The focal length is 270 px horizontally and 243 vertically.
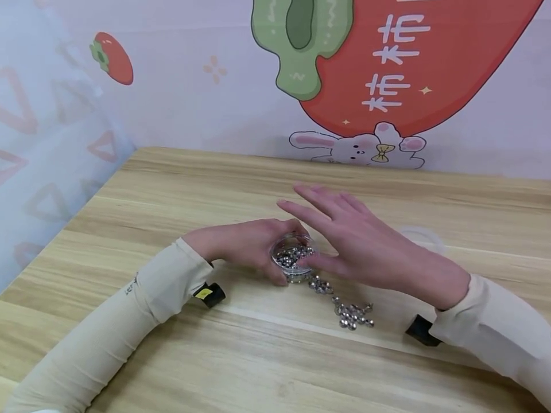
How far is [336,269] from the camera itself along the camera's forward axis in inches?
11.43

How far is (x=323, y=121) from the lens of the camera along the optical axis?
46.8 cm

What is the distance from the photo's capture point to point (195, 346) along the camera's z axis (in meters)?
0.326

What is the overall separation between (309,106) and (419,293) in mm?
347

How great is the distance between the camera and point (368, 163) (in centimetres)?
53.3

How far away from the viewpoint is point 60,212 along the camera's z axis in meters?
0.484

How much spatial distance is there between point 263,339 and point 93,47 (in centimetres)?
57.5

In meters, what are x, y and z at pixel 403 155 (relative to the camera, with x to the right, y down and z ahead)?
(0.229, -0.102, 0.495)

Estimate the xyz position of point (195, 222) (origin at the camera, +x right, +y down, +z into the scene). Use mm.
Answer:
(-141, 32, 467)

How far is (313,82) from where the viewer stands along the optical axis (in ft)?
1.353

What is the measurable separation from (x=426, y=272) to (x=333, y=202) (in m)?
0.115

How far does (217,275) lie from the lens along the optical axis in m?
0.388

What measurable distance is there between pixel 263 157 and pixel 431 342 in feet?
1.424

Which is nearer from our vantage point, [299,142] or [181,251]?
[181,251]

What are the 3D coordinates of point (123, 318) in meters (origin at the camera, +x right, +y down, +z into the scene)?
(-0.154, 0.128, 0.269)

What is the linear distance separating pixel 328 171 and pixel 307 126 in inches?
4.08

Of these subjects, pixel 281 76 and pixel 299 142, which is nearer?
pixel 281 76

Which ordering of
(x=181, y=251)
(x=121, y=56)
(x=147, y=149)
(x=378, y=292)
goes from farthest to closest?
(x=147, y=149), (x=121, y=56), (x=378, y=292), (x=181, y=251)

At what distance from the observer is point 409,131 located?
17.83 inches

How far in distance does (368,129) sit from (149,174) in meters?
0.429

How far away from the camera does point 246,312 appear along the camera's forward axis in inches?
13.89

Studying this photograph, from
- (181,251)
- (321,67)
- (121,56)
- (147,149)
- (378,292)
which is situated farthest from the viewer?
(147,149)

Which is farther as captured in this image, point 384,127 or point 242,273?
point 384,127
